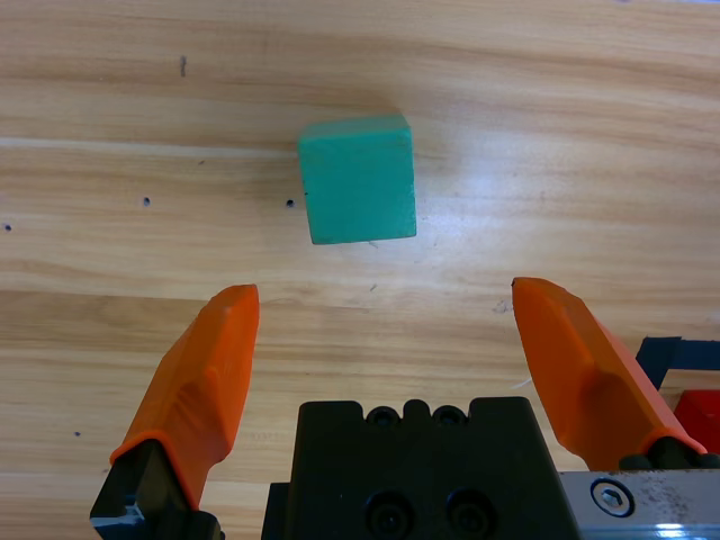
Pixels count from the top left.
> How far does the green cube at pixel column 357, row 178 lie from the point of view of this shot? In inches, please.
About 6.2 in.
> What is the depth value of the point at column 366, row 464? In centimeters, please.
Roughly 7.0 cm.
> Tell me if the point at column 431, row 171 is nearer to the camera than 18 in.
yes
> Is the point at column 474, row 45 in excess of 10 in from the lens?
no
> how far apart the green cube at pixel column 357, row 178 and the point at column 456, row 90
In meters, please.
Around 0.064 m.
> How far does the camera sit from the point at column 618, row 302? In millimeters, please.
It's roughly 227 mm from the lens.
